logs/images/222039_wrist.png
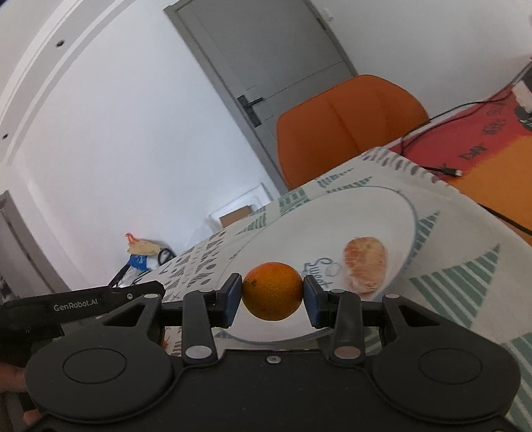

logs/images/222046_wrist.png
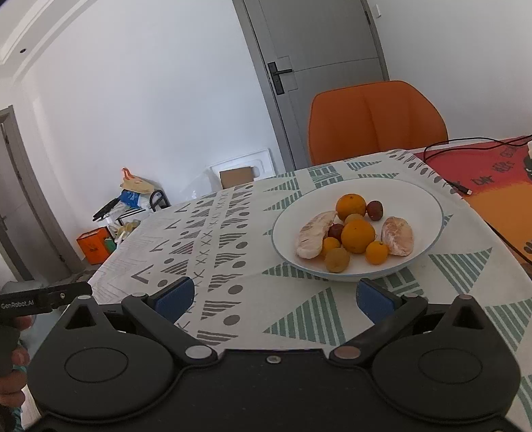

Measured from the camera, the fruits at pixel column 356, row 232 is 26 centimeters away.
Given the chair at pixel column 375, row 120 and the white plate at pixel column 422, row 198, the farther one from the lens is the chair.
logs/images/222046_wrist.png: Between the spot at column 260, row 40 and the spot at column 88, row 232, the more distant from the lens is the spot at column 88, row 232.
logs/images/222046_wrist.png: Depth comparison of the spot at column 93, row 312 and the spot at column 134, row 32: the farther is the spot at column 134, row 32.
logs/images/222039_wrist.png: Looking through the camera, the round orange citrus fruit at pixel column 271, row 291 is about 12 centimeters away.
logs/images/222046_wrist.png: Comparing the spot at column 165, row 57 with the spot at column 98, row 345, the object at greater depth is the spot at column 165, row 57.
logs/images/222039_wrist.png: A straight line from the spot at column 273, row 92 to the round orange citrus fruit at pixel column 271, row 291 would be 165 centimeters long.
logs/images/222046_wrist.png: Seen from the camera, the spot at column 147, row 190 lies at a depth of 183 centimeters.
